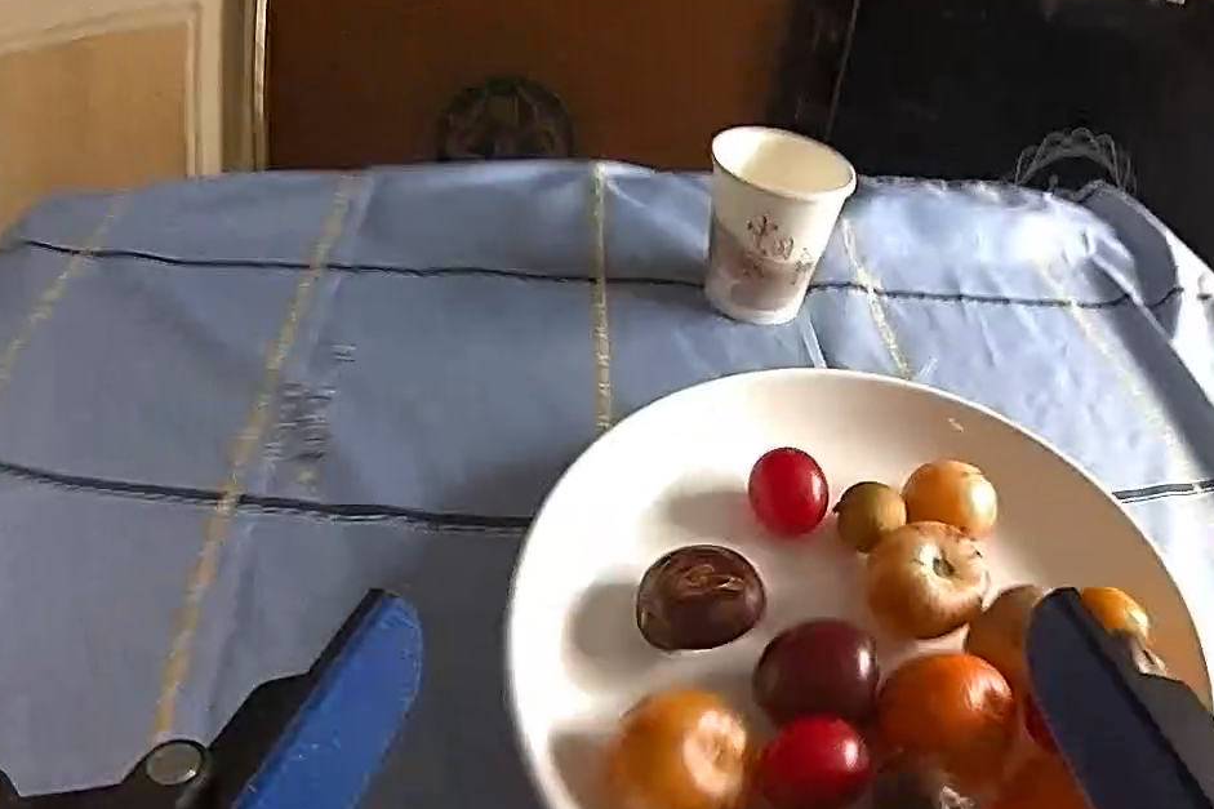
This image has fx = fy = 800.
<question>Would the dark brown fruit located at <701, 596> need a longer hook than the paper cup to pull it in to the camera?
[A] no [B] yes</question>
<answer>[A] no</answer>
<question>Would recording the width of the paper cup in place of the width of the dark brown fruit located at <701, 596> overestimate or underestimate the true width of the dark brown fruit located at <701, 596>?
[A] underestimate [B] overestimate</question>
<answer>[B] overestimate</answer>
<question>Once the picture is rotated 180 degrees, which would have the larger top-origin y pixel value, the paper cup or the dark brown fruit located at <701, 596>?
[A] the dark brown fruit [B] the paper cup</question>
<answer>[B] the paper cup</answer>
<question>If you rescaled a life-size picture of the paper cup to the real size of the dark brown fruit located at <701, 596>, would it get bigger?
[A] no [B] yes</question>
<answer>[A] no</answer>
